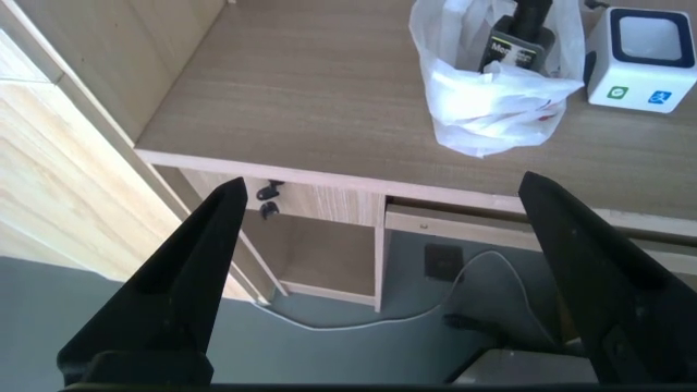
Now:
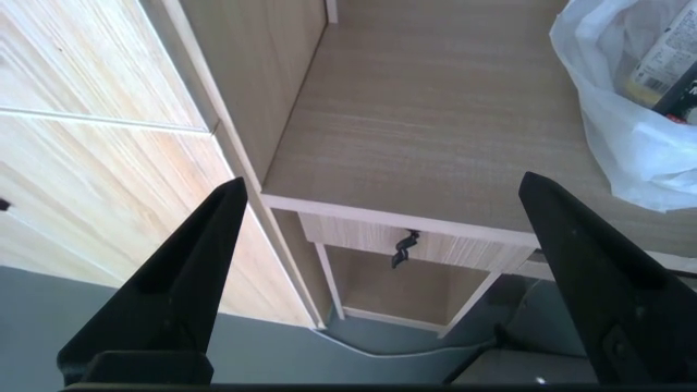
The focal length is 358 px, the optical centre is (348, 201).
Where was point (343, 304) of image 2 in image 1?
[280, 278]
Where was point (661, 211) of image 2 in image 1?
[479, 157]
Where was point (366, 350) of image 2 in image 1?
[306, 323]
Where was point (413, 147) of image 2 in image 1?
[275, 108]
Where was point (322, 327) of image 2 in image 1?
[265, 302]
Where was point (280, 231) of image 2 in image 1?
[172, 190]
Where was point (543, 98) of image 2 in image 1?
[403, 64]
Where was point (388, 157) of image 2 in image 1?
[251, 116]
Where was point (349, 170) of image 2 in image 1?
[214, 128]
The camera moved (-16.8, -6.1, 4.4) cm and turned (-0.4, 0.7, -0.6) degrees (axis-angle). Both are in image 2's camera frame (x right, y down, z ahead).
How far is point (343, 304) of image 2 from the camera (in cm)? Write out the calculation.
Same point in image 1: (280, 278)
Lens distortion: small
Without the rotation = (280, 278) rotated by (0.4, -0.7, 0.6) degrees = (275, 275)
Disparity in x = 275 - 343 = -68 px
Pixels from centre = 275 - 348 = -73 px
Depth = (focal length × move right - pixels from centre × move ahead) / disparity = (358 × (-16.8) - (-73) × 4.4) / (-68) = (-6014.4 - (-321.2)) / (-68) = -5693.2 / (-68) = 83.7 cm
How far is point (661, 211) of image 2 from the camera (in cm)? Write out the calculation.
Same point in image 1: (479, 157)
Lens distortion: small
Without the rotation = (479, 157) rotated by (0.4, -0.7, 0.6) degrees = (475, 156)
Disparity in x = 475 - 661 = -186 px
Pixels from centre = 475 - 348 = 127 px
Depth = (focal length × move right - pixels from centre × move ahead) / disparity = (358 × (-16.8) - 127 × 4.4) / (-186) = (-6014.4 - 558.8) / (-186) = -6573.2 / (-186) = 35.3 cm
